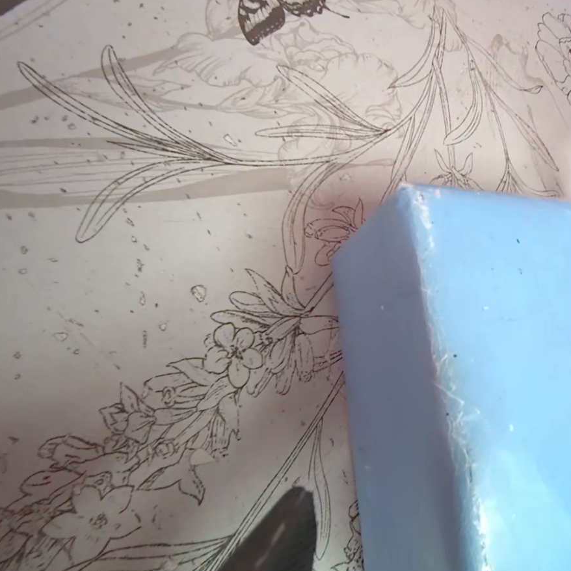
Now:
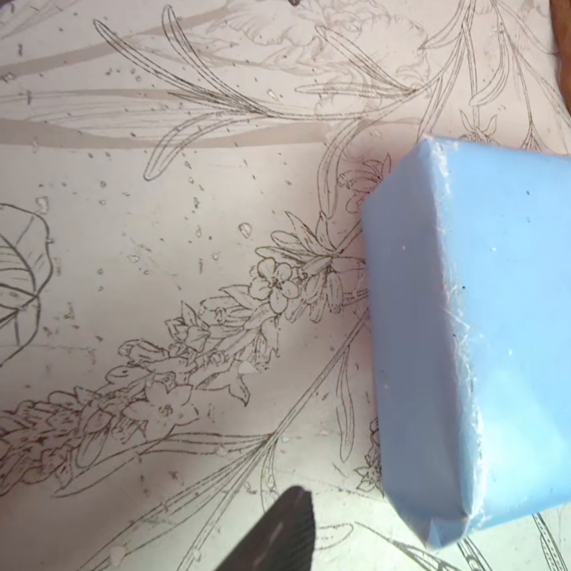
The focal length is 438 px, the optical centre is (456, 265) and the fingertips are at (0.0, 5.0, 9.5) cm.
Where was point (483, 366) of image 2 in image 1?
[482, 448]
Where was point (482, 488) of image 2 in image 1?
out of view
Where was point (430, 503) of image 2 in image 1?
out of view
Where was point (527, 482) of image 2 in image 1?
out of view
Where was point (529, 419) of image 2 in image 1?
[535, 501]
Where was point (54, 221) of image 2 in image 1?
out of view
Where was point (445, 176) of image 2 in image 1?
[428, 228]
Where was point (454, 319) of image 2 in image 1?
[446, 395]
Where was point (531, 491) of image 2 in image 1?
out of view
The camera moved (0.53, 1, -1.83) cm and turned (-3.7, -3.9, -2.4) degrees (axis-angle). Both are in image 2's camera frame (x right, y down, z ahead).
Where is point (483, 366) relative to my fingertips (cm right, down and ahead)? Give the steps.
Same point in image 1: (482, 448)
Lens distortion: small
Corrected for the turn = (482, 448) rotated by (3.7, 3.9, 2.4) degrees = (504, 418)
Shift in y = 418 - 366 = 52 px
Pixels from centre = 418 - 265 = 153 px
Depth = (focal length * move down - pixels from centre * move ahead) / shift = (438 * 1 - 153 * (-1.83)) / 52 = (438 - (-279.99)) / 52 = 717.99 / 52 = 13.8 cm
Right of the camera ~ 0.9 cm
Down from the camera ~ 3.0 cm
From the fingertips = (right, down, depth) - fingertips = (0.9, 3.0, 13.8) - (0.0, 5.0, 9.5) = (0.9, -2.0, 4.3) cm
Would closing now pinch that exact spot? no
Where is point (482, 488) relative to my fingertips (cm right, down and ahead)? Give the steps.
Same point in image 1: out of view, so can't triangulate
Depth ~ 13.7 cm
Right of the camera ~ 0.8 cm
Down from the camera ~ 6.5 cm
From the fingertips = (right, down, depth) - fingertips = (0.8, 6.5, 13.7) - (0.0, 5.0, 9.5) = (0.8, 1.5, 4.2) cm
Would closing now pinch that exact spot? no
